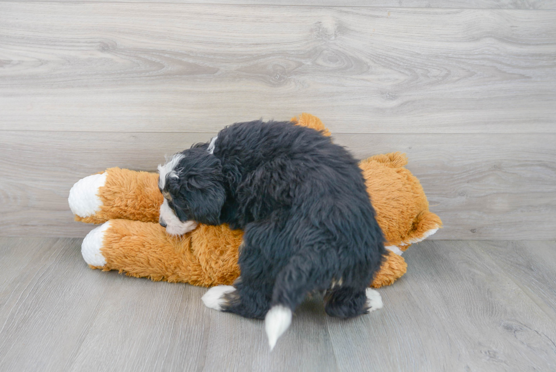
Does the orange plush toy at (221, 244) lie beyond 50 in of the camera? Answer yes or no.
No
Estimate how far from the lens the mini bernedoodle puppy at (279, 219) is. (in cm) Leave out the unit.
86.1
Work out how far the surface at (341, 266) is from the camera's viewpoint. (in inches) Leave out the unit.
32.6
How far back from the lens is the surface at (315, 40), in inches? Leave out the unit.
42.3
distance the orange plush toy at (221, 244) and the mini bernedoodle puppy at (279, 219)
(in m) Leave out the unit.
0.164
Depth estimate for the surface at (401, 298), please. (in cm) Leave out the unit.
100.5
